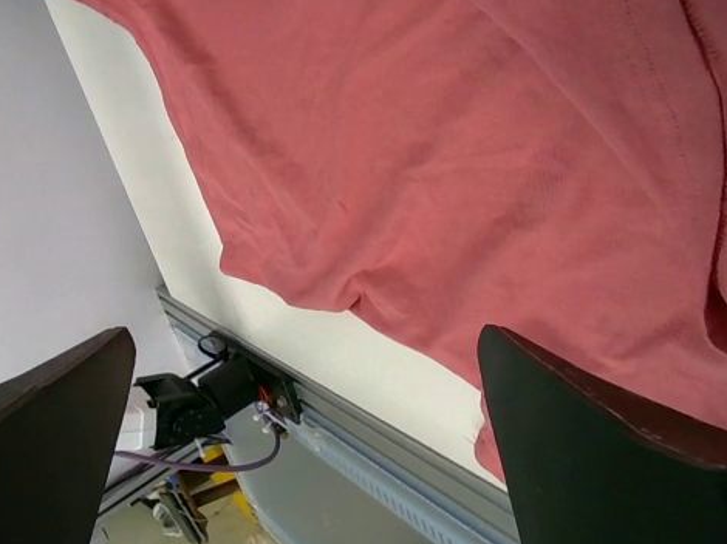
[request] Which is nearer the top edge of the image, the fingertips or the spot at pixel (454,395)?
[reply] The fingertips
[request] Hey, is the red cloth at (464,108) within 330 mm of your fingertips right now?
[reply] Yep
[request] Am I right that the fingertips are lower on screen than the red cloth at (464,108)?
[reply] Yep
